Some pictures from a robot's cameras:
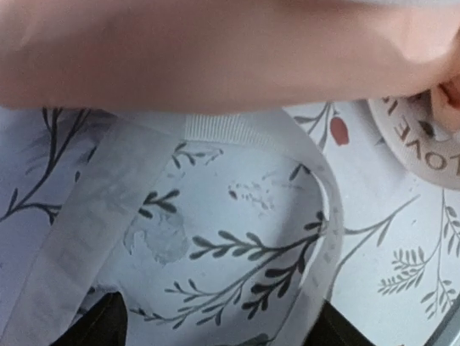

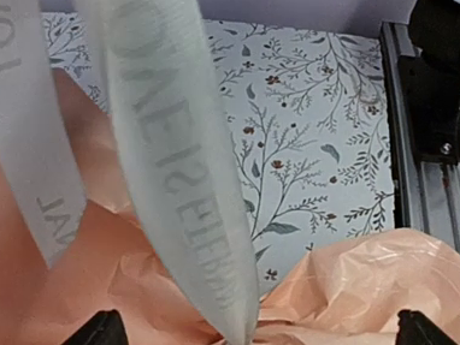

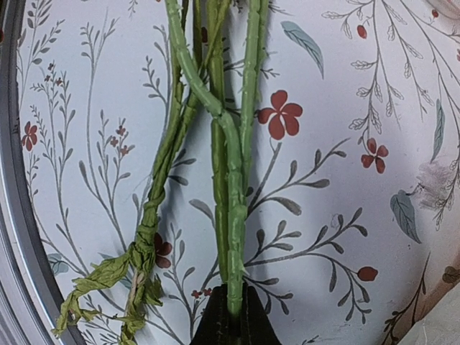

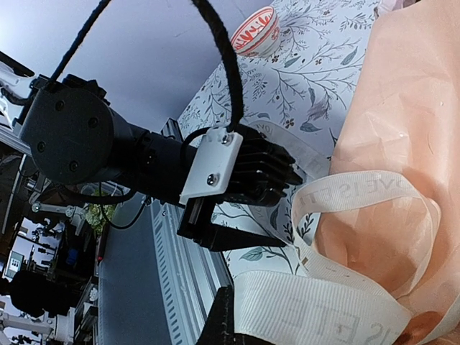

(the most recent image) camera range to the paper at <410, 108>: 12.0 cm.
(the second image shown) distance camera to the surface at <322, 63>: 52.1 cm.
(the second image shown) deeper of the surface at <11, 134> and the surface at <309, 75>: The surface at <309, 75>.
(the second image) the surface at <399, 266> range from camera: 21.5 cm.
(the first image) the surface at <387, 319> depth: 9.9 cm.
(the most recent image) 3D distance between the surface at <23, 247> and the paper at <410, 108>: 417.1 cm.
